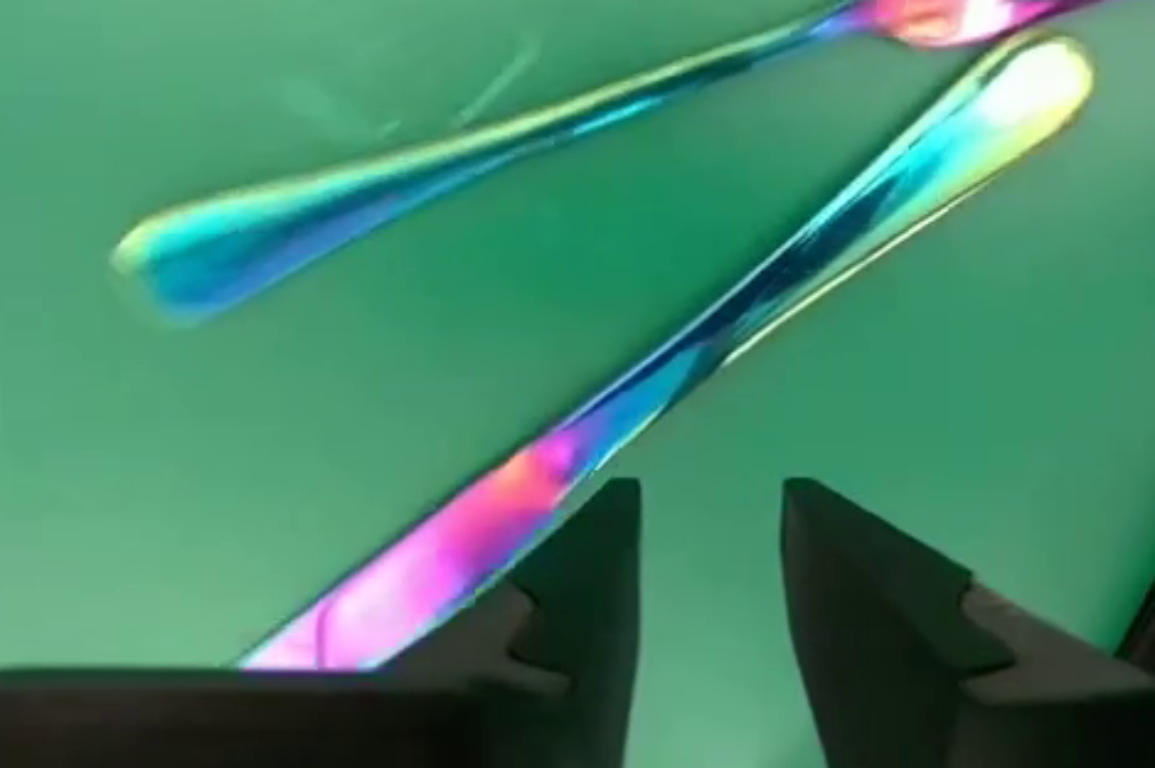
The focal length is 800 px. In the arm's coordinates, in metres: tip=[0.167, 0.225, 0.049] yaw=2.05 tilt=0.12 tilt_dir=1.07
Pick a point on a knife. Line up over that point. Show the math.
Knife: at (683, 350)
Spot straight below the gripper: (673, 343)
Offset right in the image: about 0.001 m
Offset up in the image: about -0.002 m
Image right, in the arm's axes = (cos(yaw), sin(yaw)) = (cos(2.05), sin(2.05)) = (-0.461, 0.887)
Image up, in the arm's axes = (-sin(yaw), cos(yaw)) = (-0.887, -0.461)
Move = offset right * image right + offset up * image up = 0.001 * (-0.461, 0.887) + (-0.002) * (-0.887, -0.461) = (0.001, 0.002) m
Goal = tip + move = (0.167, 0.225) + (0.001, 0.002) = (0.168, 0.227) m
Length of the move = sqrt(0.001^2 + 0.002^2) = 0.002 m
Already lined up (within 0.02 m)? 0.002 < 0.02, so yes
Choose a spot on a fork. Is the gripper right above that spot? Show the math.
Fork: at (511, 141)
Spot straight below the gripper: (673, 343)
Offset right in the image: about -0.029 m
Offset up in the image: about 0.039 m
Image right, in the arm's axes = (cos(yaw), sin(yaw)) = (cos(2.05), sin(2.05)) = (-0.461, 0.887)
Image up, in the arm's axes = (-sin(yaw), cos(yaw)) = (-0.887, -0.461)
Move = offset right * image right + offset up * image up = -0.029 * (-0.461, 0.887) + 0.039 * (-0.887, -0.461) = (-0.021, -0.044) m
Goal = tip + move = (0.167, 0.225) + (-0.021, -0.044) = (0.146, 0.181) m
Length of the move = sqrt((-0.021)^2 + (-0.044)^2) = 0.049 m
Lined up (within 0.02 m)? 0.049 >= 0.02, so no
